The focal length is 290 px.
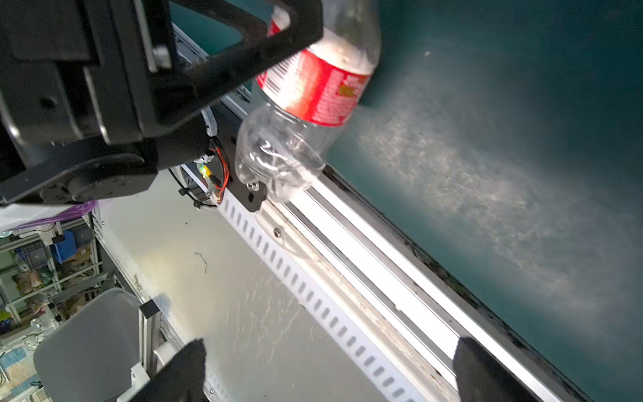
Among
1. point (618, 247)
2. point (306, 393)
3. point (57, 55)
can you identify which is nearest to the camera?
point (57, 55)

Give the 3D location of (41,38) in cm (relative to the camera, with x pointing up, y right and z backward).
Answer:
(3.3, -6.2, -6.2)

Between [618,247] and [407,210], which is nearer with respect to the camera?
[618,247]

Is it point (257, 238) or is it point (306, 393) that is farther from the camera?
point (306, 393)

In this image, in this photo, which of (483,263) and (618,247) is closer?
(618,247)

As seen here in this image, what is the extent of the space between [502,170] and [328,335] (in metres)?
0.21

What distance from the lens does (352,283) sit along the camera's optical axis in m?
0.25

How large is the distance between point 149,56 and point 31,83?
0.087 feet

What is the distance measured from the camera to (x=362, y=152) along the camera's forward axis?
0.20 metres

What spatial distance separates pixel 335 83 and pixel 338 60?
1.1 cm

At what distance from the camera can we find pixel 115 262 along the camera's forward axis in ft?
2.30

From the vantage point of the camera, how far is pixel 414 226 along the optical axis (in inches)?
7.87

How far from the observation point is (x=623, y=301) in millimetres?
144

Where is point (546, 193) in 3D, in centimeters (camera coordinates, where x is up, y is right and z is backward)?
(0.4, 11.7, -14.8)

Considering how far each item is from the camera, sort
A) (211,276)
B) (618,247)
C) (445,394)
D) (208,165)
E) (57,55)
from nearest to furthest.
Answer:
1. (57,55)
2. (618,247)
3. (445,394)
4. (208,165)
5. (211,276)

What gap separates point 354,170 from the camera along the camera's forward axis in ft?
0.70

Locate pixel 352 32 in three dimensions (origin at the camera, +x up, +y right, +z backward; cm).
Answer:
(7.7, 1.5, -13.7)

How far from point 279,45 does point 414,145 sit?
0.348 ft

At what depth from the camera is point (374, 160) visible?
0.20 metres

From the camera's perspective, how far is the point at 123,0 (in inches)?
2.56

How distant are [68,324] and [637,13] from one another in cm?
136.7

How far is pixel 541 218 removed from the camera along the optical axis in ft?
0.50

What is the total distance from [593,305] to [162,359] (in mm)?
735
